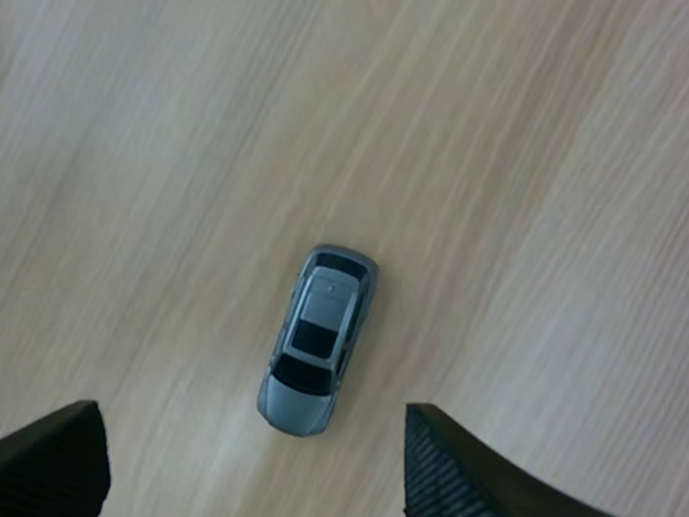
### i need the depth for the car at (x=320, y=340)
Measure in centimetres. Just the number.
18.0

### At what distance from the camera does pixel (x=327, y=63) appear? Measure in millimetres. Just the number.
196

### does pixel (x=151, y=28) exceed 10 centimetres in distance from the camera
Yes

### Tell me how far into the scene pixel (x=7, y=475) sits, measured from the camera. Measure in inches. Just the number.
3.0

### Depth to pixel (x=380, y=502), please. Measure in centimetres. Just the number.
20.2

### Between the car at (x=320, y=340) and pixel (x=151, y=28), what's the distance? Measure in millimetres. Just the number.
129

